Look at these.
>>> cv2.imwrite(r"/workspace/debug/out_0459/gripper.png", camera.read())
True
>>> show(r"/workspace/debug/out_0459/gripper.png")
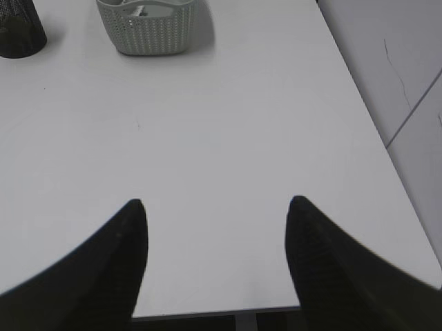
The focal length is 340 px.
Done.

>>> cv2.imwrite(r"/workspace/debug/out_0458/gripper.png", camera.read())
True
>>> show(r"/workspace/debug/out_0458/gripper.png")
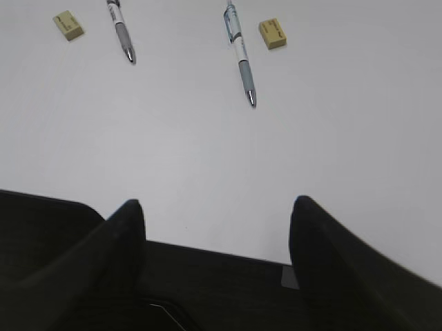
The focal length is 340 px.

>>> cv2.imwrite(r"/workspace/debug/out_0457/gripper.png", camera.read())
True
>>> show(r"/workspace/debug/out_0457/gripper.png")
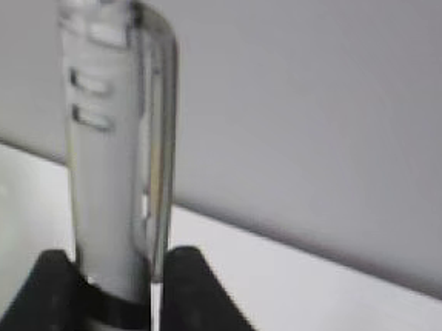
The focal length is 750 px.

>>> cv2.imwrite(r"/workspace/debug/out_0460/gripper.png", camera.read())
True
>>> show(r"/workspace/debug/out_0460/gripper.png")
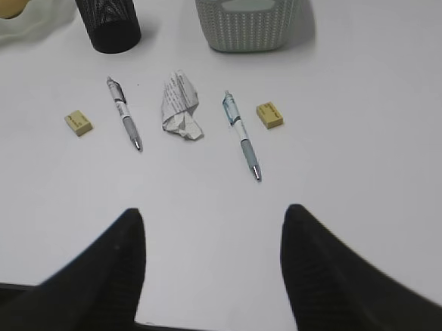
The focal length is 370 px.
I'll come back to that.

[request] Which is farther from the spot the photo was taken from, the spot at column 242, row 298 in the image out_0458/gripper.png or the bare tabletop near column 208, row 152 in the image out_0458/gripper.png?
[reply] spot at column 242, row 298 in the image out_0458/gripper.png
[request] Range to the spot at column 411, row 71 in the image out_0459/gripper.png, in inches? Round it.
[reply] 16
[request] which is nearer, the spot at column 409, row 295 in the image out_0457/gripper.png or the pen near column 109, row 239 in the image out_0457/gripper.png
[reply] pen near column 109, row 239 in the image out_0457/gripper.png
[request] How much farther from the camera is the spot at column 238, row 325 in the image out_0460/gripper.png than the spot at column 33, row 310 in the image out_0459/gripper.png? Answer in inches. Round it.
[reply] 10
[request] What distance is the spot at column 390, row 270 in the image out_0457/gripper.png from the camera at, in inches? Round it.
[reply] 15
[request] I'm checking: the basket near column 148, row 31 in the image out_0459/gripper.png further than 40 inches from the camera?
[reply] nope
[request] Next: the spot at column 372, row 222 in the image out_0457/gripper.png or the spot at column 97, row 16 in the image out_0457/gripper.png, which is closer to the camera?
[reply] spot at column 97, row 16 in the image out_0457/gripper.png
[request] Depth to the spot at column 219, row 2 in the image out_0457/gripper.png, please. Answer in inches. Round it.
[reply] 10
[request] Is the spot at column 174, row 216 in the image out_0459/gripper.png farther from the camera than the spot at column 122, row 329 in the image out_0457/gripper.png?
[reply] yep
